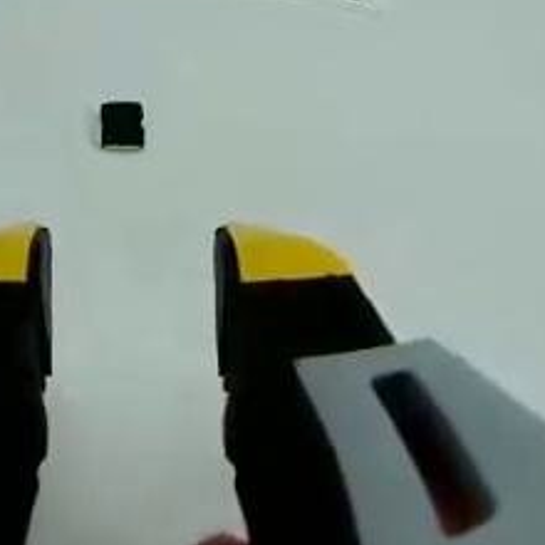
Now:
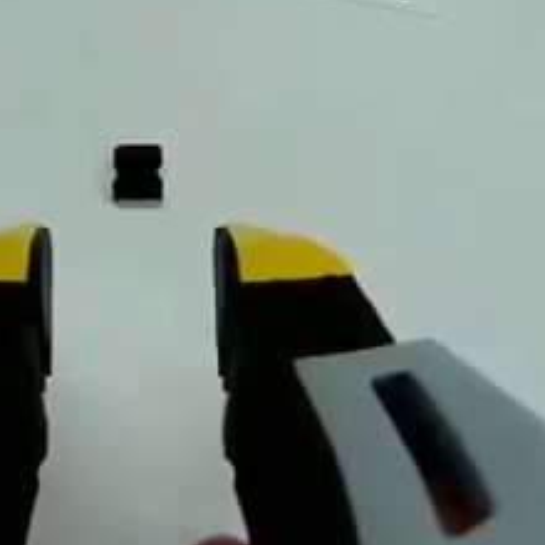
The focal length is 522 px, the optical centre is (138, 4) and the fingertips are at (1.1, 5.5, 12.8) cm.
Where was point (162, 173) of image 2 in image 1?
[144, 125]
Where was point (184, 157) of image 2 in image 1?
[162, 115]
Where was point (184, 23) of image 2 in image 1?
[158, 14]
